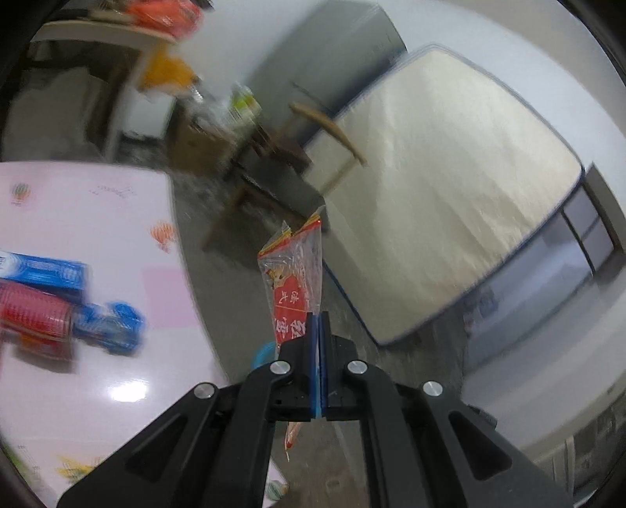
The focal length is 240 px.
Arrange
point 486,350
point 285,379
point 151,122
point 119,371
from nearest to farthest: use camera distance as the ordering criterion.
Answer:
point 285,379
point 119,371
point 151,122
point 486,350

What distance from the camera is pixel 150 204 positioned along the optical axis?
0.340m

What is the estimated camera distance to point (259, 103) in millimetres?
1438

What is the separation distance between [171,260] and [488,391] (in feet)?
8.354

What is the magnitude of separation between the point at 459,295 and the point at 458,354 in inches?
76.28

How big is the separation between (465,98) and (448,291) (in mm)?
1254

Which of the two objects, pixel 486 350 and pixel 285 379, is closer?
pixel 285 379

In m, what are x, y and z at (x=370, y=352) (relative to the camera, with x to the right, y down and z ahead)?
(0.335, 0.527, 1.324)

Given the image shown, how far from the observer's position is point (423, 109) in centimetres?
120.9

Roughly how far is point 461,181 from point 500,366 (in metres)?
2.004

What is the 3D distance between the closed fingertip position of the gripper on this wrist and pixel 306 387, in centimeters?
5.8

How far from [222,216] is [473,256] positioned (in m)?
1.252

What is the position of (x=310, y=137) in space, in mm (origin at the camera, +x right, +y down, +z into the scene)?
(-19, -951, 1652)

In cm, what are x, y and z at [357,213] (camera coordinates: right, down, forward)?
(27.1, -30.1, 144.6)

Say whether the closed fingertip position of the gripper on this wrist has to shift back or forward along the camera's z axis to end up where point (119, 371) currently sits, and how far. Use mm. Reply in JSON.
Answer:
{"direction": "forward", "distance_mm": 47}

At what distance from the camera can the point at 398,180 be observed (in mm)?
1311

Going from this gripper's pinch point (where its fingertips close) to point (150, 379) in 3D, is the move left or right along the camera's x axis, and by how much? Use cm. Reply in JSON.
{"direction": "left", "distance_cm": 18.2}

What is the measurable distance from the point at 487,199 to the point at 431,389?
4.635 feet

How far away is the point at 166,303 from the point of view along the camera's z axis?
0.275 meters

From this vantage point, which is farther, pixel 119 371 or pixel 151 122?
pixel 151 122

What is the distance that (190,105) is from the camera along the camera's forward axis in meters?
1.106

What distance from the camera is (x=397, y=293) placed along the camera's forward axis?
4.347 ft

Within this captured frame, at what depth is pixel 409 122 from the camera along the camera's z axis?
4.137 ft

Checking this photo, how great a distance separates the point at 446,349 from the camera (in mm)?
2243

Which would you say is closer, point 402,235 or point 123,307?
point 123,307

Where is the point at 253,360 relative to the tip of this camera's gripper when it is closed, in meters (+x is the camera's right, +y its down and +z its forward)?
(-0.218, 0.324, 0.685)

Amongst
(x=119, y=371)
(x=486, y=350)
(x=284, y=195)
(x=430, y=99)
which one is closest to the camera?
(x=119, y=371)
